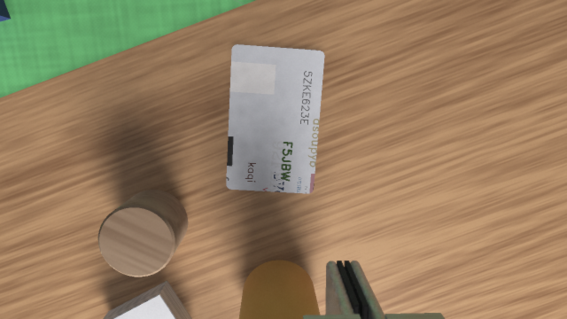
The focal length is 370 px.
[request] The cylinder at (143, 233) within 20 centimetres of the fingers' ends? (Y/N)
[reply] Y.
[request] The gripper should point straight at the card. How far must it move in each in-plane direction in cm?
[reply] For a straight-on approach to the card, shift the end effector 2.4 centimetres left and 5.3 centimetres up.
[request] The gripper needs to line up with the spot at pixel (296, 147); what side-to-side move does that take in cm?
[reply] Compared with the fingertips, the spot at pixel (296, 147) sits off to the side by 1.1 centimetres left.
